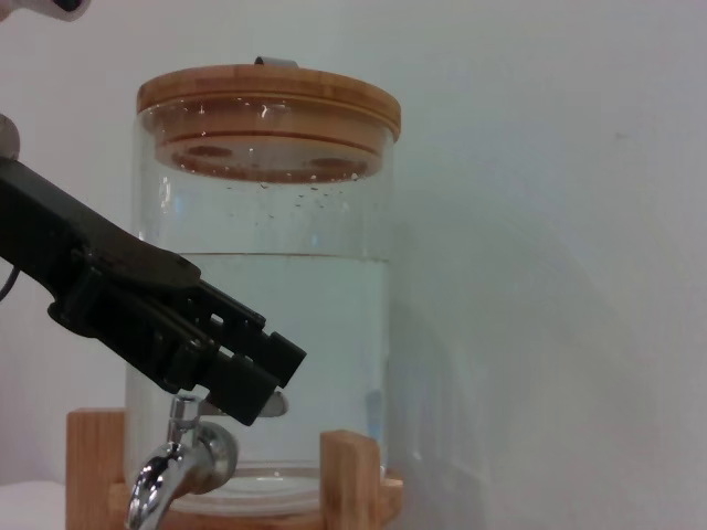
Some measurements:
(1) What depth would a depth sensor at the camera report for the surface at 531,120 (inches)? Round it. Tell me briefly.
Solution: 17 inches, roughly.
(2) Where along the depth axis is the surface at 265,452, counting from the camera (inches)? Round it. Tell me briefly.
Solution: Roughly 13 inches from the viewpoint.
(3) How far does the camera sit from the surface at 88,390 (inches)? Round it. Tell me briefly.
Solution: 28 inches from the camera.
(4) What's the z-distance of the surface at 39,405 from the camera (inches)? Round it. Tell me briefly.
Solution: Its depth is about 30 inches.
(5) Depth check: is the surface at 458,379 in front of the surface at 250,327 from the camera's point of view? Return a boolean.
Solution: False
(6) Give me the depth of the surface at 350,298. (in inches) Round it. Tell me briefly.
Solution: The depth is 14 inches.
